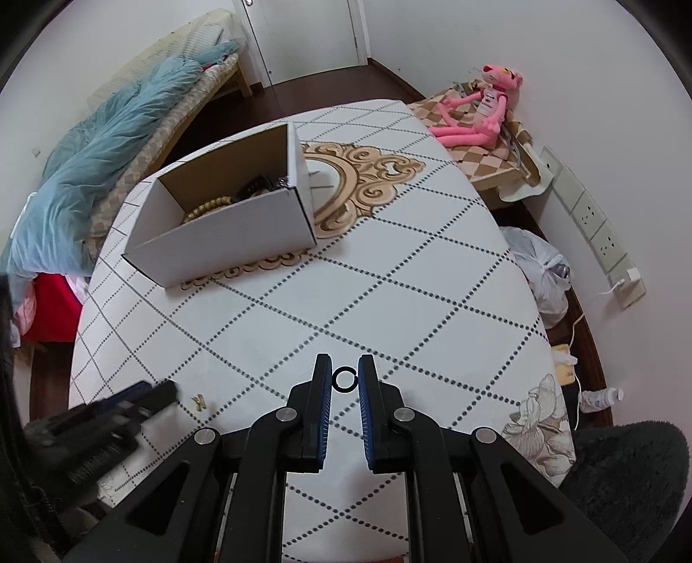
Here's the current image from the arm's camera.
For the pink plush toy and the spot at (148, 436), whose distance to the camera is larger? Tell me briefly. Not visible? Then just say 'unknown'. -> The pink plush toy is the farther one.
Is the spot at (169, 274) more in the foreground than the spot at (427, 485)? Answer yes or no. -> no
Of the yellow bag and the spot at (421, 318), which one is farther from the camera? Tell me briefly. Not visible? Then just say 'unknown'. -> unknown
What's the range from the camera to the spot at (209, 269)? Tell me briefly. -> Its depth is about 23.4 cm.
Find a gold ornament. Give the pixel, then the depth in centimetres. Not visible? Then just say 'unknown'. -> (200, 402), 18.4 cm
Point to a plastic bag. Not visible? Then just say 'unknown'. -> (540, 269)
